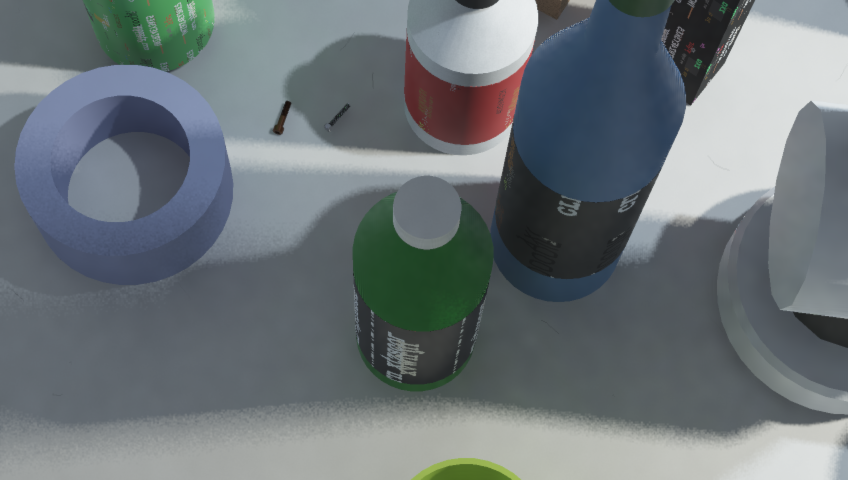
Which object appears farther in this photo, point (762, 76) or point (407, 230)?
point (762, 76)

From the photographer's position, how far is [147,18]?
795mm

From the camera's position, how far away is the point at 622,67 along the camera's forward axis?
599mm

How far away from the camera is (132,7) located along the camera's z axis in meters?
0.78

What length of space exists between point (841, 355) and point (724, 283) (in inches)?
2.90

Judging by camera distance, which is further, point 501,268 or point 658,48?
point 501,268

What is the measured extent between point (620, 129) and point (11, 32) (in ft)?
1.38

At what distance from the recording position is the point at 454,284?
0.67 meters

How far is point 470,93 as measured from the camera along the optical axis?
2.534ft

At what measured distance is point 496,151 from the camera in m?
0.85

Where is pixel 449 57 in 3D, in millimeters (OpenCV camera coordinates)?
(13, -95, 748)

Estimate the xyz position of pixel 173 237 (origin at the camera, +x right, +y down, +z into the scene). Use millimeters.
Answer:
(-134, -1, 774)

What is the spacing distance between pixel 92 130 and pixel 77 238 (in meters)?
0.08

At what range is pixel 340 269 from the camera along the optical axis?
32.32 inches

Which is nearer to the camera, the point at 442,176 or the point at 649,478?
the point at 649,478

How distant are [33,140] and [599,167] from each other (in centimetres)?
32.9

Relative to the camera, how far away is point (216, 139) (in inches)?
31.29
